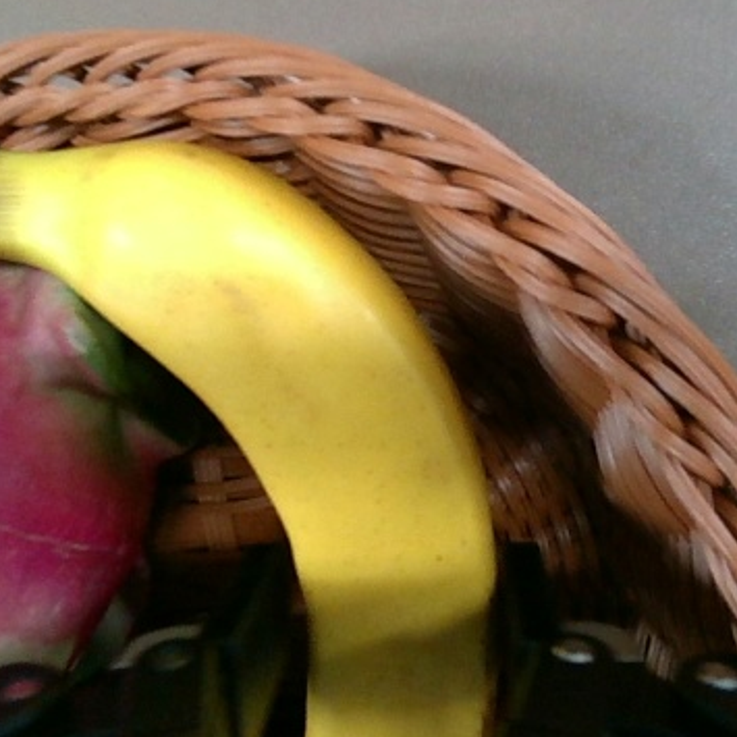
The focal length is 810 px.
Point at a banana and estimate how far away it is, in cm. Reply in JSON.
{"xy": [187, 246], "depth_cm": 12.4}
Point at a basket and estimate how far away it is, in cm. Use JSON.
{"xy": [628, 445], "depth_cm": 12.3}
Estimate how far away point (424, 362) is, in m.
0.130
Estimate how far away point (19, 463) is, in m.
0.132
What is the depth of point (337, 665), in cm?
13.7
